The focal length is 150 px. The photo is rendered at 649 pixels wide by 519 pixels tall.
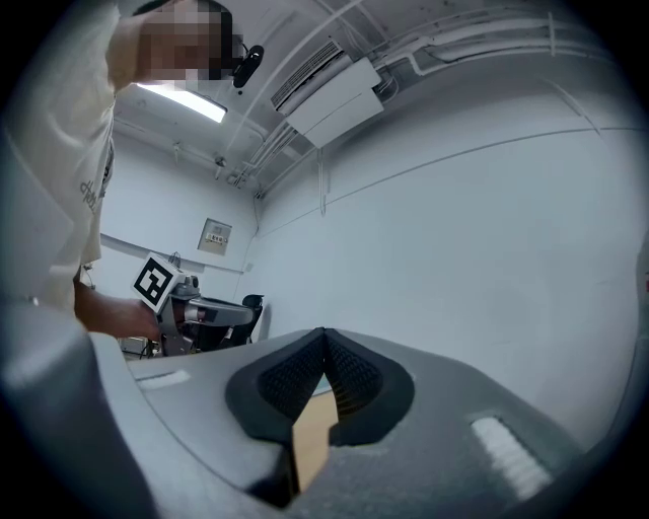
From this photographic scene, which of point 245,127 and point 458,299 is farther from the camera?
point 245,127

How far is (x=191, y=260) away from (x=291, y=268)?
5.509 ft

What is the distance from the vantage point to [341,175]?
1.47 metres

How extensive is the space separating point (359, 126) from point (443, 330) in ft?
6.87

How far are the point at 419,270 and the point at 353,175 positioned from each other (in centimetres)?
104.2

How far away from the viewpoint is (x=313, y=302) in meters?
1.27

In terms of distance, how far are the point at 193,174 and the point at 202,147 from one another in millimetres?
487

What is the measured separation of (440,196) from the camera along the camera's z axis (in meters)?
0.78

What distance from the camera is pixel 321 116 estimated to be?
117.4 cm

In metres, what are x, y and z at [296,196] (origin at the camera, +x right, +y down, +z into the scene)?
(-0.377, -0.784, 1.959)

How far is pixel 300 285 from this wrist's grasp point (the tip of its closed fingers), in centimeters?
137.4

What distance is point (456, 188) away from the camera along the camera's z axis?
710 mm

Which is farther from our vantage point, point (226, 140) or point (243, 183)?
point (243, 183)

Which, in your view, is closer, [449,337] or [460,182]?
[449,337]

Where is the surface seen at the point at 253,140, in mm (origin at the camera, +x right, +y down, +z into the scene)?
(-1058, -1688, 1837)

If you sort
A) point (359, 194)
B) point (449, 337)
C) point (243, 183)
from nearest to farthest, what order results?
point (449, 337) → point (359, 194) → point (243, 183)

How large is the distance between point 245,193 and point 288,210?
4.271 feet

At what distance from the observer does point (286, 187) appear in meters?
2.27

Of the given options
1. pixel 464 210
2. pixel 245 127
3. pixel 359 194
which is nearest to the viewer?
pixel 464 210

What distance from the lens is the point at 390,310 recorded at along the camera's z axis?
82.7cm

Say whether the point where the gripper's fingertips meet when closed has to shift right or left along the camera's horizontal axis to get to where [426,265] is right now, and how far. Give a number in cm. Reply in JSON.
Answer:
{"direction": "right", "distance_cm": 56.8}

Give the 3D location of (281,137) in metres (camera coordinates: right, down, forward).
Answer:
(-0.545, -1.476, 1.618)

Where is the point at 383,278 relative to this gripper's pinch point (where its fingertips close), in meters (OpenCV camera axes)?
(0.373, 0.093, 0.808)

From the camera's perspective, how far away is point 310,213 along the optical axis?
5.342ft

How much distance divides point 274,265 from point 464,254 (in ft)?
6.07

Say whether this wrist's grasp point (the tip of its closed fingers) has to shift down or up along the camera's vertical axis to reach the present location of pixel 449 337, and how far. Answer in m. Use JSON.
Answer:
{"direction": "down", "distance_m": 0.349}

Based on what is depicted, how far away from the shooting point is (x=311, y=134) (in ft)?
4.52
